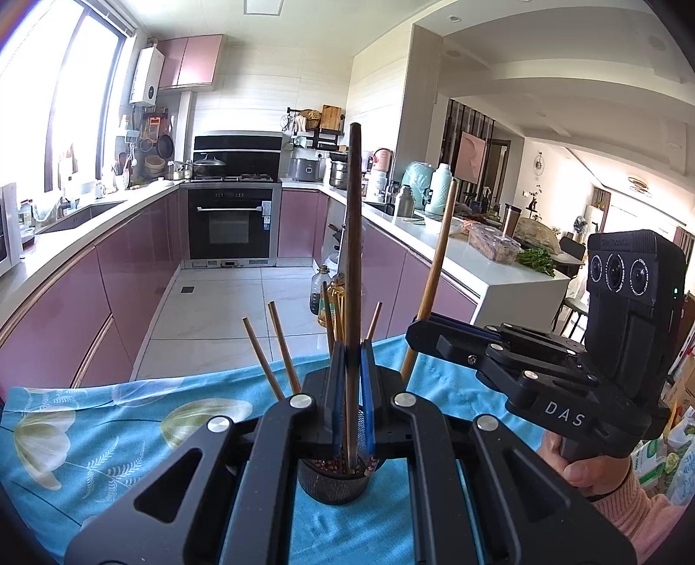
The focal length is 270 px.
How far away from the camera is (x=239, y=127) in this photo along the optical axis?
2211 mm

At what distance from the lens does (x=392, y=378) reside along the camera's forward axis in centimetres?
9.7

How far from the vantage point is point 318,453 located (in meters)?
0.07

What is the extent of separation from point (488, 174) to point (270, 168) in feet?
11.09

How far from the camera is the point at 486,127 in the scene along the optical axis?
10.925 feet

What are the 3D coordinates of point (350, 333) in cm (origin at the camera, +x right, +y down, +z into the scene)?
(0.0, 2.2, 11.4)

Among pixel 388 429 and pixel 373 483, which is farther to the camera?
pixel 373 483

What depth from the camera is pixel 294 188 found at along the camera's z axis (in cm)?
218.1

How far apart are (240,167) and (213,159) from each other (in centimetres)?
29.7

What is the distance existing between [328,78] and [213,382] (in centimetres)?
300.9

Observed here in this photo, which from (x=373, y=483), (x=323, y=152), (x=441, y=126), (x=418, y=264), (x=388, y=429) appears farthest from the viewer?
(x=441, y=126)

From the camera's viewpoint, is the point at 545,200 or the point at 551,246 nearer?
the point at 551,246

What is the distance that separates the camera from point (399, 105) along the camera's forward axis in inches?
60.20

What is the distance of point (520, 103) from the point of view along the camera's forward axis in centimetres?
237.9

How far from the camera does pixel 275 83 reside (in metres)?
2.11

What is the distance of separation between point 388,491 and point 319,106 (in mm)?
3023

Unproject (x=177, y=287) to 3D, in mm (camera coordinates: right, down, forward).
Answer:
(-1397, 55, 1846)
